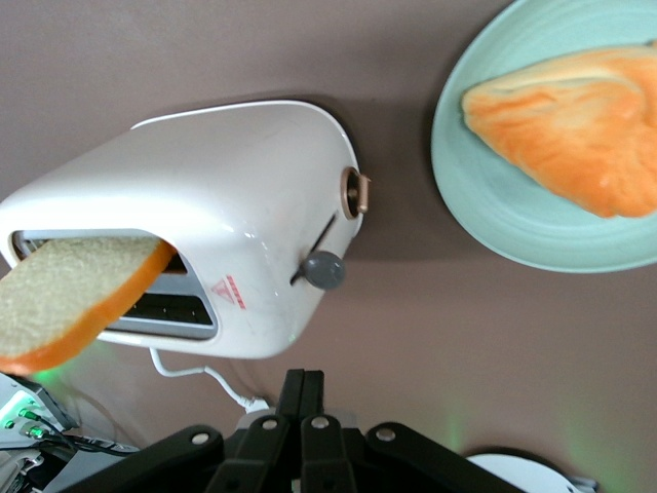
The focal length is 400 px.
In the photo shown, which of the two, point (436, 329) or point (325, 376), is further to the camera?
point (325, 376)

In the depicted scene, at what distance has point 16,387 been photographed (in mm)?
882

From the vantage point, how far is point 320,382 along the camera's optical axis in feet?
0.46

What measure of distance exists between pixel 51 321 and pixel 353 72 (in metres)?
0.25

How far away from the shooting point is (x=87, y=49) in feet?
1.14

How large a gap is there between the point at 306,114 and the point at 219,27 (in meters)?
0.10

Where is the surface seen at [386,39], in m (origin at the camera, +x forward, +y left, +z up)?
(0.269, -0.037, 0.142)

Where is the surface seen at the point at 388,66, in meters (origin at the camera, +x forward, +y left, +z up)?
(0.279, -0.039, 0.128)

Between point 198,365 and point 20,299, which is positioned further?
point 198,365

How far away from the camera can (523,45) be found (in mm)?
241

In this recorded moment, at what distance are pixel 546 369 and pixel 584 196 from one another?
217 millimetres

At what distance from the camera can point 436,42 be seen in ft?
0.86

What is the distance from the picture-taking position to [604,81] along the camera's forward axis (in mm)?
214

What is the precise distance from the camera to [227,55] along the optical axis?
0.31 m

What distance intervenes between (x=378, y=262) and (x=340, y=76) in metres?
0.17

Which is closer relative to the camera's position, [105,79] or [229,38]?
[229,38]

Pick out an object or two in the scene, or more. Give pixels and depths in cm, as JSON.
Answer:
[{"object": "toaster button", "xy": [325, 269], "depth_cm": 21.5}, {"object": "red logo", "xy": [234, 293], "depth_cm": 21.6}, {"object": "green plate", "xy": [482, 205], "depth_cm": 30.3}]

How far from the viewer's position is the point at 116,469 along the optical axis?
9.0 cm
